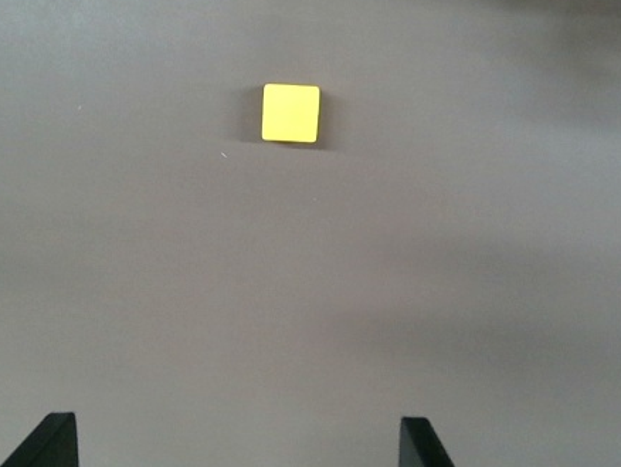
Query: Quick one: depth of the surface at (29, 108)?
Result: 53.1 centimetres.
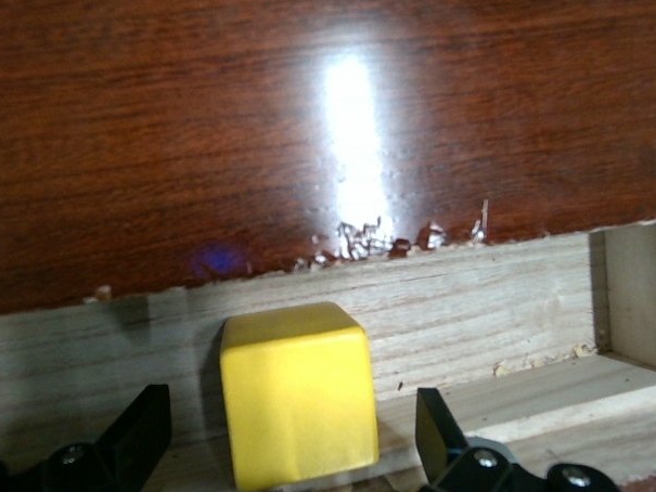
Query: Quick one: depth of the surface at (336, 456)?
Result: 14.5 centimetres.
